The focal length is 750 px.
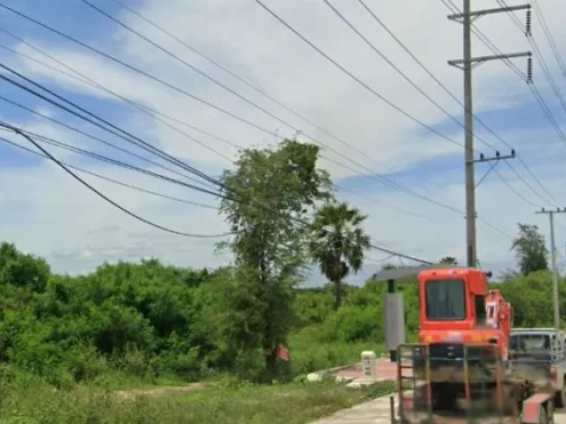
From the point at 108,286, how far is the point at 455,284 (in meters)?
19.7

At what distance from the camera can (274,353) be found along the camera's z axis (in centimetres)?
2630

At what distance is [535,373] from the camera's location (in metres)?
15.0

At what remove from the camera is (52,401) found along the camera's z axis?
1323 cm

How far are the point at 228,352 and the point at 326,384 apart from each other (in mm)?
8563

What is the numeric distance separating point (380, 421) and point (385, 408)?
6.81 feet

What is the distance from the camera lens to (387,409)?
55.2 ft

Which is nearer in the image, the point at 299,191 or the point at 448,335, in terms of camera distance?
the point at 448,335

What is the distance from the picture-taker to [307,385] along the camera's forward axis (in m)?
21.2

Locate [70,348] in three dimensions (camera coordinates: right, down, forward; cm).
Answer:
(-747, 478, 2614)

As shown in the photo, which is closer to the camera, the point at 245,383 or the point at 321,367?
the point at 245,383

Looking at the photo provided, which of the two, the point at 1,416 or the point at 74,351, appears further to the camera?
the point at 74,351

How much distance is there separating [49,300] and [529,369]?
19.0 metres

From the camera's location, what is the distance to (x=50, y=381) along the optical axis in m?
22.7

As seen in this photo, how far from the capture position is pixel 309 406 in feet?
55.2

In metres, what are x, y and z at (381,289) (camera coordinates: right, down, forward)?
(6.67, 5.30, 51.38)

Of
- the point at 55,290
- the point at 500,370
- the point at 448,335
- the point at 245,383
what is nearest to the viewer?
the point at 500,370

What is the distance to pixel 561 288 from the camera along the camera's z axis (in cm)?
6487

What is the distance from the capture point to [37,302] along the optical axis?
27.8 metres

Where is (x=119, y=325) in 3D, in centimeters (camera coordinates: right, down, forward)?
(-631, 437, 2879)

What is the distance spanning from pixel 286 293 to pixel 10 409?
46.2ft

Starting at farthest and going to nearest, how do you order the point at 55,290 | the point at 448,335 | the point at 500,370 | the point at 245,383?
the point at 55,290
the point at 245,383
the point at 448,335
the point at 500,370

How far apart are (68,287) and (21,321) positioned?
4.09m
